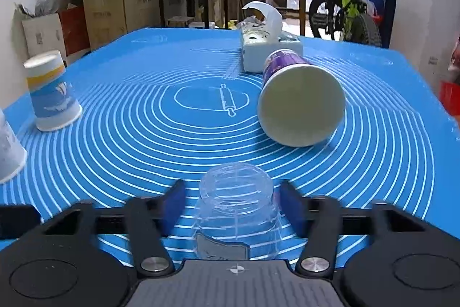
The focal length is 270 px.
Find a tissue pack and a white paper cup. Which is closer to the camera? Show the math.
Tissue pack: pixel (260, 38), depth: about 38.8 cm
White paper cup: pixel (301, 104), depth: about 23.7 cm
Compare the depths: 23.7 < 38.8
Closer to the camera: white paper cup
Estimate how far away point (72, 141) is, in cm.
26.5
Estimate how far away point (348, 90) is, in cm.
36.1
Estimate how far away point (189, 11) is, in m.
1.18
